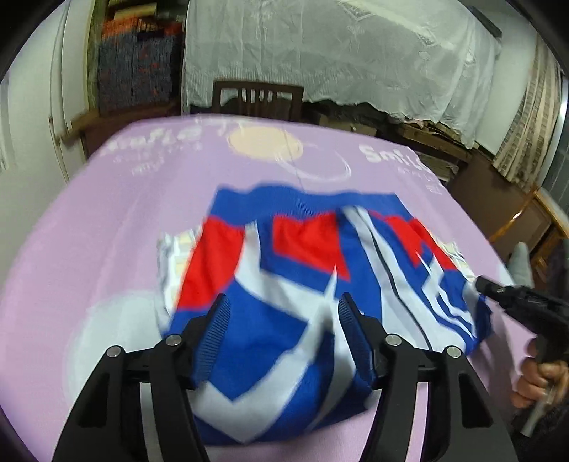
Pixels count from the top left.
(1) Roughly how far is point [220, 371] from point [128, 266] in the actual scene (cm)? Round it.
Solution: approximately 14 centimetres
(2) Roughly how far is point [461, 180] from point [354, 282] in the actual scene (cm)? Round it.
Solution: approximately 170 centimetres
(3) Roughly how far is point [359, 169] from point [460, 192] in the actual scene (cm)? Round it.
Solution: approximately 142 centimetres
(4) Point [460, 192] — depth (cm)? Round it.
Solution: approximately 121 centimetres
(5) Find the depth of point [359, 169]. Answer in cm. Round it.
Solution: approximately 41 centimetres
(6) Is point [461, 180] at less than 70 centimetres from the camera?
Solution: no
